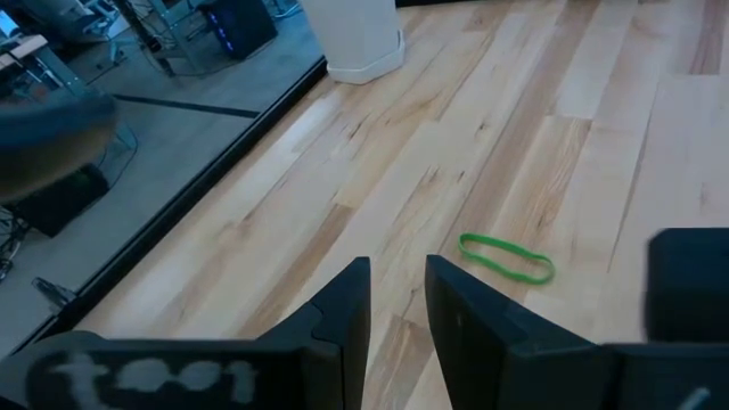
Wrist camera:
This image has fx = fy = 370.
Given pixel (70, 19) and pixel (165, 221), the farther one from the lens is pixel (70, 19).
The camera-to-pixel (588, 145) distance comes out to 0.34m.
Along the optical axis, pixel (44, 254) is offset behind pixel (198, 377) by 2.09m.
